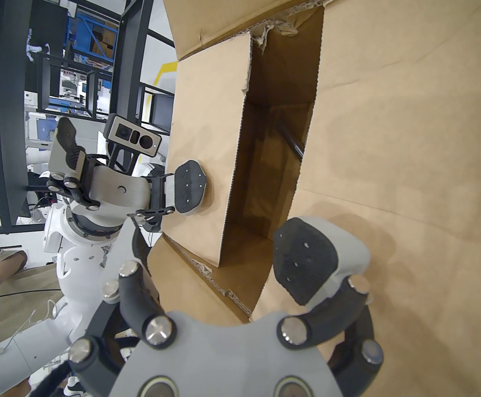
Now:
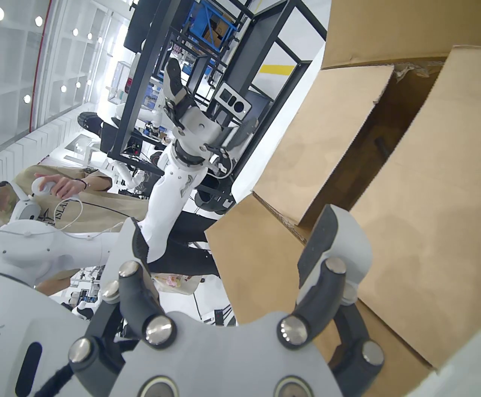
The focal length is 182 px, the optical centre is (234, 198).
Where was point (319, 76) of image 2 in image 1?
[179, 71]
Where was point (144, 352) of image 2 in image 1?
on the gripper
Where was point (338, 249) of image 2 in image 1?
moved
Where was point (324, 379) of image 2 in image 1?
on the gripper
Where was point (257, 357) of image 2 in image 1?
on the gripper
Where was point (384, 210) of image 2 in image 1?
hidden
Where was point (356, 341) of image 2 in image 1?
on the gripper
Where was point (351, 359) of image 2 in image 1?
on the gripper
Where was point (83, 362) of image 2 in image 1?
on the gripper
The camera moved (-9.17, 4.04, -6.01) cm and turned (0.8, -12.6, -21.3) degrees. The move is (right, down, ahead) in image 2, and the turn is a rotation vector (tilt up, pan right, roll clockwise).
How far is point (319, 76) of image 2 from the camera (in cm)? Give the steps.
Match in image 1: (179, 71)
Lens distortion: too large to triangulate
Depth ≈ 27.2 cm
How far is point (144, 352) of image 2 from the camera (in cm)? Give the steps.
Match in image 1: it moves with the camera, so can't triangulate
Depth ≈ 5.4 cm
